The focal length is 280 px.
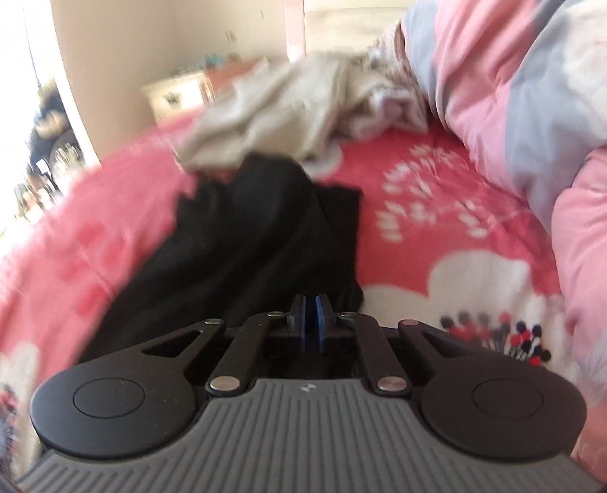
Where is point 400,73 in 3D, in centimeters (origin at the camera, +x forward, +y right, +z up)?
(37.7, 14.6, 26.5)

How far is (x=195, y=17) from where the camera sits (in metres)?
1.135

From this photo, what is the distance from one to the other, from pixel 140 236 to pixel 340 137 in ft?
0.942

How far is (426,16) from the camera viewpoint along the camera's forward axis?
0.230 meters

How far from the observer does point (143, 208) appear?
334 millimetres

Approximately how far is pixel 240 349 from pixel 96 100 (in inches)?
64.20

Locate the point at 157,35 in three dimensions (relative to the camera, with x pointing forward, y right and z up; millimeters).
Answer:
(1146, -884, 1191)

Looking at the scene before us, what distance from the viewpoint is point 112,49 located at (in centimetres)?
96.0

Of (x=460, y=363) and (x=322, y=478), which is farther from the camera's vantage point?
(x=460, y=363)

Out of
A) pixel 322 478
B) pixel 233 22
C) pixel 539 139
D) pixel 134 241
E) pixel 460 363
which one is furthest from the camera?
pixel 233 22

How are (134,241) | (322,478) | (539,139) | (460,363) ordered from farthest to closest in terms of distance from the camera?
(134,241) > (539,139) > (460,363) > (322,478)

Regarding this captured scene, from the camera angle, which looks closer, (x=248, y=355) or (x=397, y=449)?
(x=397, y=449)

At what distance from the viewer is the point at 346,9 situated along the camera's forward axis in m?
0.768

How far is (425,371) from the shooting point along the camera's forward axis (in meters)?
0.063

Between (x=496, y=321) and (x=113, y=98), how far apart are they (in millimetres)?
1715

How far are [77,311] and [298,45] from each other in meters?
1.157

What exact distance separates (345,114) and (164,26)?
1622 mm

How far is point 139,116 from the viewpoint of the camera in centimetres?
129.1

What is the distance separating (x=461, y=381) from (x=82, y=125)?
1657 mm

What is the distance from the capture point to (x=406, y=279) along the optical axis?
0.199 meters

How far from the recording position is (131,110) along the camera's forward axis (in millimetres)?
1235

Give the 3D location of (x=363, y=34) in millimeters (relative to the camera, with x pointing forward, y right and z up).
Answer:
(807, 195, 733)

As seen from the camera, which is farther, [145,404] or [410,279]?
[410,279]
